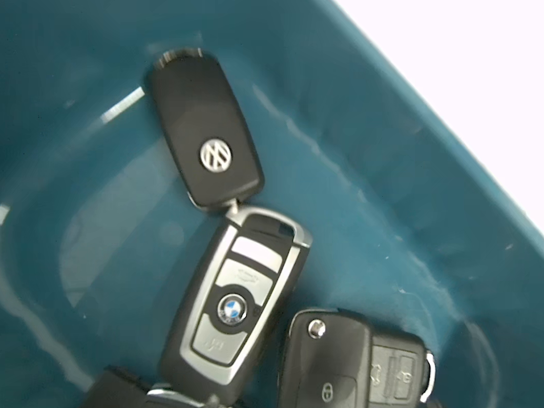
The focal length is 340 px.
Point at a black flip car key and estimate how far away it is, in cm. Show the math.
Position in the image: (206, 131)
Endpoints: (174, 51), (233, 200)
Size in pixels = sqrt((233 - 174)**2 + (200 - 51)**2) = 160 px
Actual size ~ 6.4 cm
Depth = focal length * actual size / size in pixels = 340 * 6.4 / 160 = 13.6 cm
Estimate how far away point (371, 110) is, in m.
0.13
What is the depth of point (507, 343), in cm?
15.2
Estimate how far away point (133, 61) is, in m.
0.14
